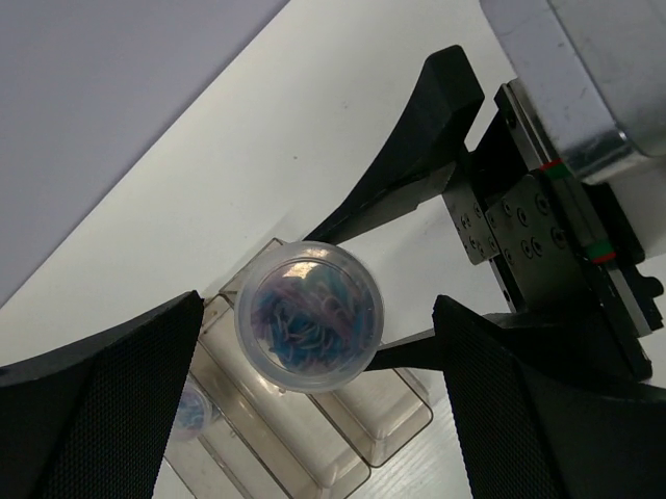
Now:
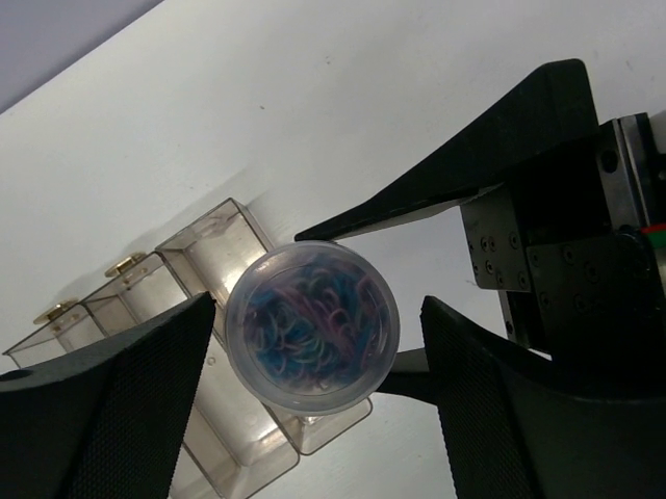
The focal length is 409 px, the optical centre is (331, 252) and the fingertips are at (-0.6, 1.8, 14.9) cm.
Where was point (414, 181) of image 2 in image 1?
[373, 176]
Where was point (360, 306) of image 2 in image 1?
[349, 292]
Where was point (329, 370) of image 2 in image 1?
[334, 353]
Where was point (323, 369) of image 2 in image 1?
[327, 352]
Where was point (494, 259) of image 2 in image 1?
[473, 233]
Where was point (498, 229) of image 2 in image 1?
[467, 204]
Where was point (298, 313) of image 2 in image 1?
[296, 306]
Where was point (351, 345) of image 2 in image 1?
[348, 328]
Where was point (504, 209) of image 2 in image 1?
[465, 186]
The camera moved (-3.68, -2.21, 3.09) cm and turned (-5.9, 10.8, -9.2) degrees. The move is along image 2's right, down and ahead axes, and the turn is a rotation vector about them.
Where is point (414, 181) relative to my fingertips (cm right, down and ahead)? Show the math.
Match in image 1: (373, 176)
Lens distortion: small
Corrected for the turn = (373, 176) rotated by (5.9, -10.8, 9.2) degrees = (311, 134)
Shift in x = 311 - 414 = -103 px
Pixels from centre = 311 - 331 = -20 px
Depth = (focal length * move right - pixels from centre * move ahead) / shift = (409 * (-3.68) - (-20) * 3.09) / (-103) = (-1505.12 - (-61.8)) / (-103) = -1443.32 / (-103) = 14.0 cm
Right of the camera = (x - centre x) * depth / focal length = (414 - 331) * 14.0 / 409 = 2.8 cm
Down from the camera = (y - centre y) * depth / focal length = (181 - 252) * 14.0 / 409 = -2.4 cm
From the fingertips = (right, down, depth) - fingertips = (2.8, -2.4, 14.0) - (-0.6, 1.8, 14.9) = (3.4, -4.2, -0.9) cm
Would the fingertips close on that exact spot? no
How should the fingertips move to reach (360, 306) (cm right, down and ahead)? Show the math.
Match in image 1: (349, 292)
Lens distortion: small
Corrected for the turn = (349, 292) rotated by (5.9, -10.8, 9.2) degrees = (269, 246)
Shift in x = 269 - 360 = -91 px
Pixels from centre = 269 - 331 = -62 px
Depth = (focal length * move right - pixels from centre * move ahead) / shift = (409 * (-3.68) - (-62) * 3.09) / (-91) = (-1505.12 - (-191.58)) / (-91) = -1313.54 / (-91) = 14.4 cm
Right of the camera = (x - centre x) * depth / focal length = (360 - 331) * 14.4 / 409 = 1.0 cm
Down from the camera = (y - centre y) * depth / focal length = (306 - 252) * 14.4 / 409 = 1.9 cm
From the fingertips = (right, down, depth) - fingertips = (1.0, 1.9, 14.4) - (-0.6, 1.8, 14.9) = (1.6, 0.1, -0.5) cm
Would the fingertips close on that exact spot? yes
